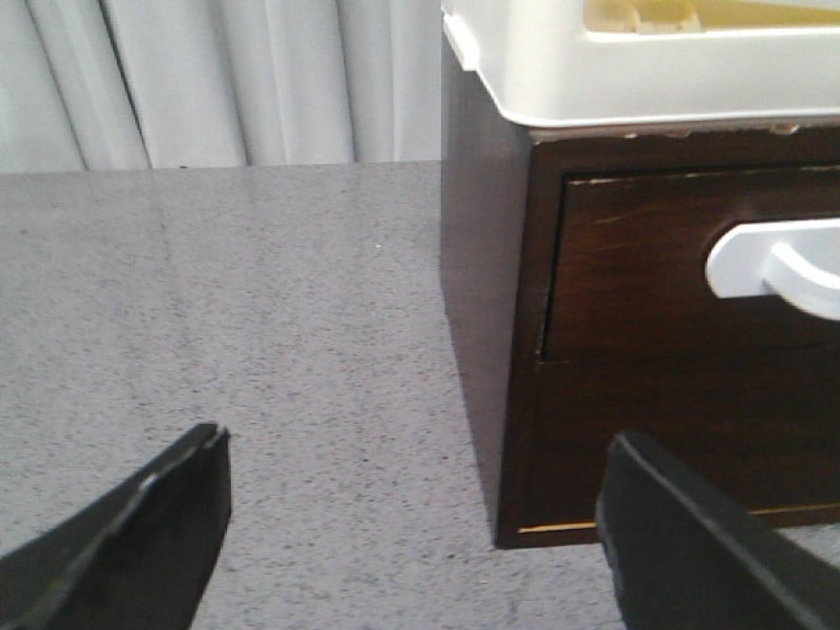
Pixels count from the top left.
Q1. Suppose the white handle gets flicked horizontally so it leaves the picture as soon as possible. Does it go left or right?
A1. Right

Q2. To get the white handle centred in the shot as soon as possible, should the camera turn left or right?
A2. Right

